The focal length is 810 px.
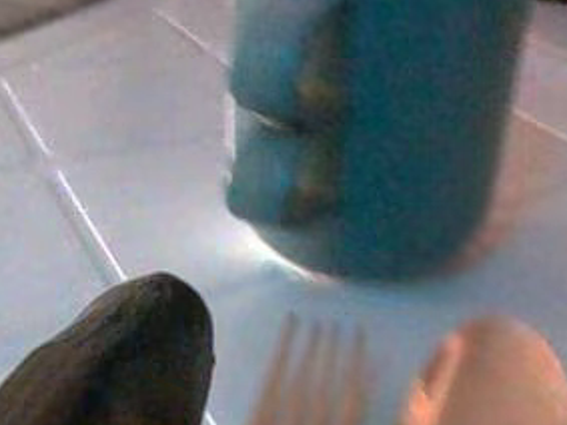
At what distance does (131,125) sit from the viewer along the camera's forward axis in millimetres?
316

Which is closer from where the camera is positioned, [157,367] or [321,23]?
[157,367]

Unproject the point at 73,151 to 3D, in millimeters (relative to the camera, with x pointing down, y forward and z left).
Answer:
(-20, 292, 71)

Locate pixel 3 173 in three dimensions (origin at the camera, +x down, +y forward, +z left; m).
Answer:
(-0.012, 0.273, 0.088)

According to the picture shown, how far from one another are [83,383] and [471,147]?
0.15 metres

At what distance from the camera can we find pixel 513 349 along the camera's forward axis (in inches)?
5.92

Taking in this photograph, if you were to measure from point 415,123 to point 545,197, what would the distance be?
0.362 feet

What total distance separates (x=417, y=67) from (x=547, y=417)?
0.276ft

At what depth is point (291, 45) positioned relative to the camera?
0.596ft

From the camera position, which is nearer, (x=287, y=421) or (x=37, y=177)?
(x=287, y=421)

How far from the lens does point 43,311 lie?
201 mm

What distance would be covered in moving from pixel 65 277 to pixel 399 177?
0.295 ft

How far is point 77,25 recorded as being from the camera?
0.44m

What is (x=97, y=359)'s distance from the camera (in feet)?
0.25

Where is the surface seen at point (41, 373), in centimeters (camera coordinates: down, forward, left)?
(1.4, 7.4, 2.1)

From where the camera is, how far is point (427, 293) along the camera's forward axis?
215mm

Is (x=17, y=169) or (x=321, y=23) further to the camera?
(x=17, y=169)

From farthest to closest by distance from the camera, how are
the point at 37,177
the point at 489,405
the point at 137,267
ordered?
the point at 37,177 → the point at 137,267 → the point at 489,405

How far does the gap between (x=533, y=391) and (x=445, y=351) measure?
19 millimetres

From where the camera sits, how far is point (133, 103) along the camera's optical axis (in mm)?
338

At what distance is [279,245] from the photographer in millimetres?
207

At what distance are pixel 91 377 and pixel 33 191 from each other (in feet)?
0.65

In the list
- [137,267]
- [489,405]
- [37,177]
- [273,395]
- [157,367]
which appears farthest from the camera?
[37,177]
